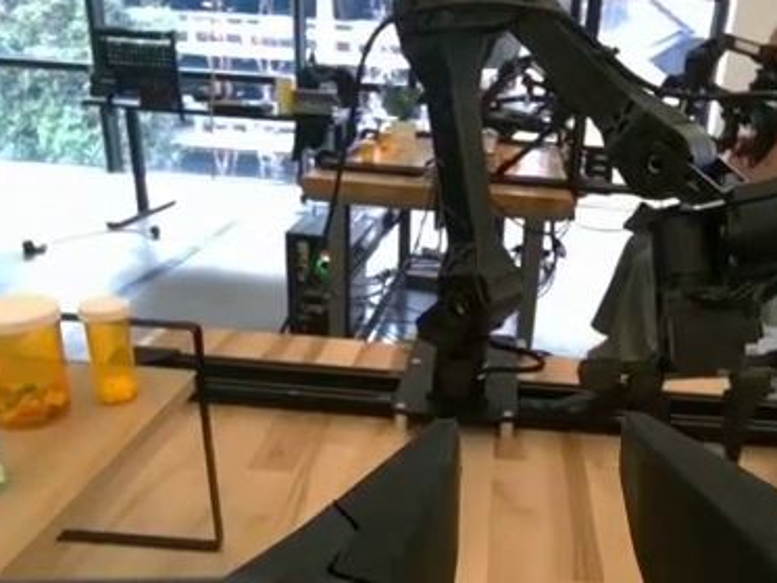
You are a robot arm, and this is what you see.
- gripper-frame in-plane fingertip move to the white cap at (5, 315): left 26.2 centimetres and down 5.8 centimetres
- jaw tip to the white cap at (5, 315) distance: 35.9 centimetres
